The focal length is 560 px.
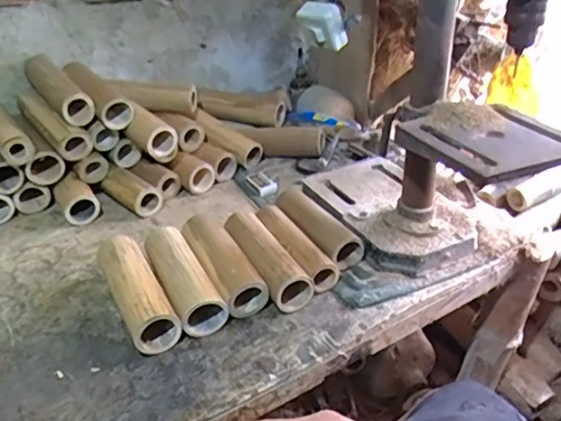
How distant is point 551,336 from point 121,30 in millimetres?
1015

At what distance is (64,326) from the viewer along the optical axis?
0.699m

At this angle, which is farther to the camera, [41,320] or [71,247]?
[71,247]

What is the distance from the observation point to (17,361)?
2.141 feet

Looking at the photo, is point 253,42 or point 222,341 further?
point 253,42

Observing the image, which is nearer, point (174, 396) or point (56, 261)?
point (174, 396)

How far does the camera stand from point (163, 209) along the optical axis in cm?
94.0

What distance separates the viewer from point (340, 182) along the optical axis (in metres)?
0.932

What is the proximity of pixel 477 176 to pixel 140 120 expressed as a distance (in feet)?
1.870

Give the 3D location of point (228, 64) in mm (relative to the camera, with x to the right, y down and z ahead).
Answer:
(-110, -308, 1177)

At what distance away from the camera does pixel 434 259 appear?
767 millimetres

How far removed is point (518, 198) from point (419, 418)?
22.17 inches

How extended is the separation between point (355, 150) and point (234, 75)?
1.066 feet

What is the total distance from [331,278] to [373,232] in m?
0.096

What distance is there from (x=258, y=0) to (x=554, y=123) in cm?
174.1

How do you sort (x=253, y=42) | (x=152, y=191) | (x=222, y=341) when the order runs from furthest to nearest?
1. (x=253, y=42)
2. (x=152, y=191)
3. (x=222, y=341)

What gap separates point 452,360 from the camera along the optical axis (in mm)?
1166

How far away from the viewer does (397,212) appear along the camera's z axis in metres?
0.802

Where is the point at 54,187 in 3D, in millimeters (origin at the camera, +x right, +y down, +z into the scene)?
(-367, -37, 913)

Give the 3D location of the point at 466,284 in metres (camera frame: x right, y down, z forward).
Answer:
(0.264, 0.105, 0.782)

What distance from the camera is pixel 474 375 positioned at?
1002 millimetres

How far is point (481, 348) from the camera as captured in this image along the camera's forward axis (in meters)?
0.963

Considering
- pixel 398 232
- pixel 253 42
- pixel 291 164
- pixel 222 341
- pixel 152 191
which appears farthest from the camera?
pixel 253 42
